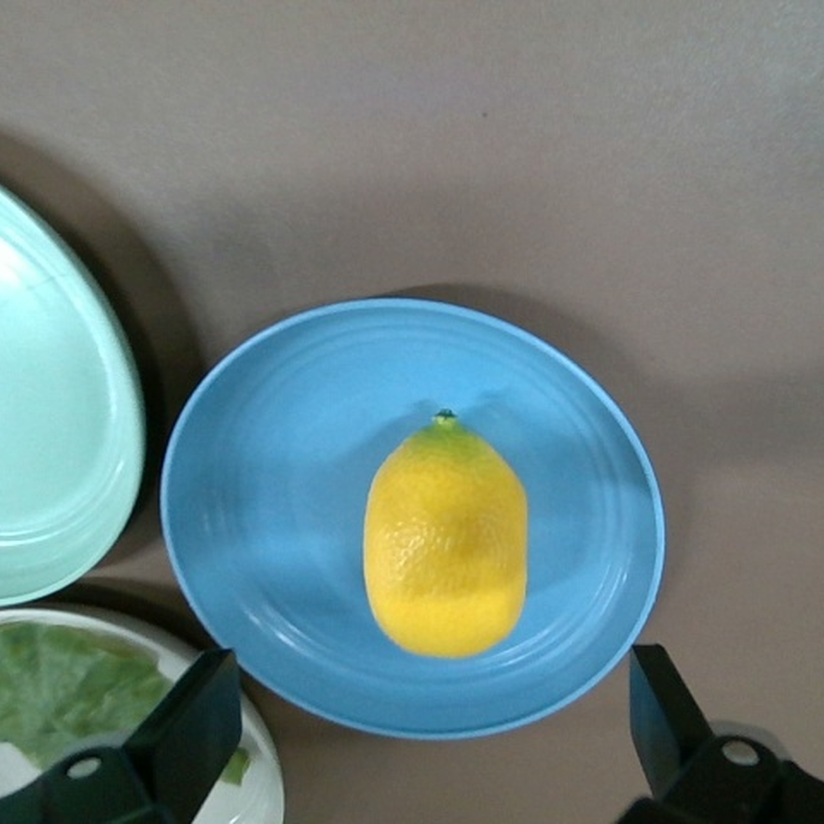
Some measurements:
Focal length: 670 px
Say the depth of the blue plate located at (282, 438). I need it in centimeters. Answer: It's roughly 26.8 centimeters from the lens.
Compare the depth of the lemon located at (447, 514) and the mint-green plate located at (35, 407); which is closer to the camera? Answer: The lemon is in front.
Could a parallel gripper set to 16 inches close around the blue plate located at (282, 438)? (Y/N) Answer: Y
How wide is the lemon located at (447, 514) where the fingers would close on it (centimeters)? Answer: It measures about 5.6 centimeters.
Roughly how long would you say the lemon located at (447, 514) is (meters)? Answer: About 0.088 meters.
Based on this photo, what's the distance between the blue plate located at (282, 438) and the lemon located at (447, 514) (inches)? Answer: Roughly 3.4 inches.
